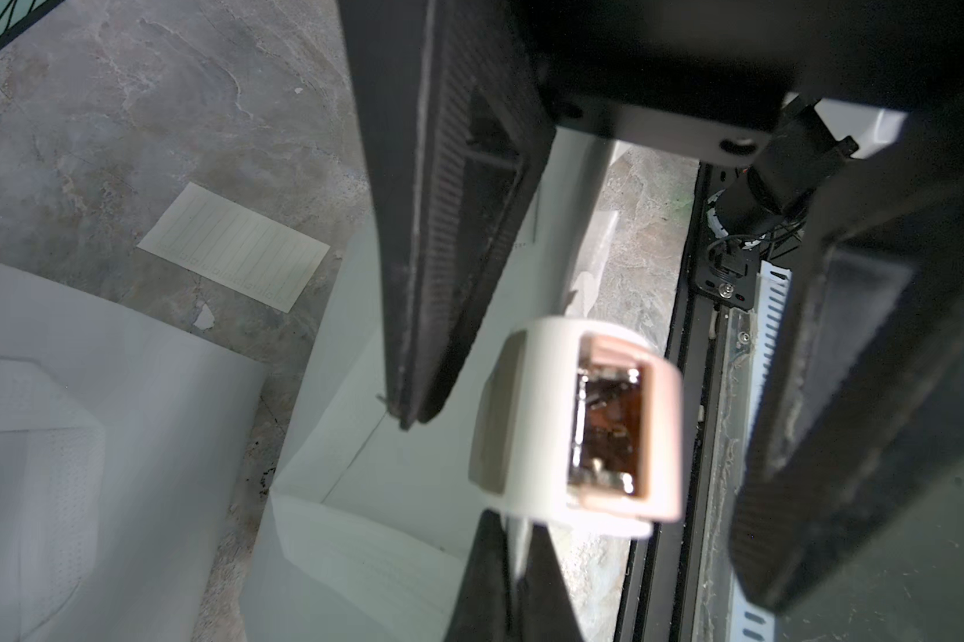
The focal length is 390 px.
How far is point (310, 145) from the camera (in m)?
0.395
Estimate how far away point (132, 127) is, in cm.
36.9
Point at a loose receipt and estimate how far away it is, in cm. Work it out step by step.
Position in the image: (234, 245)
Edges: (163, 214), (309, 281)
Apparent span = sqrt((309 - 163)**2 + (281 - 214)**2) = 161 px
Physical span ~ 14.0 cm
Depth = focal length * physical span / apparent span = 390 * 14.0 / 161 = 33.9 cm
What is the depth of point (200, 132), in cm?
38.0
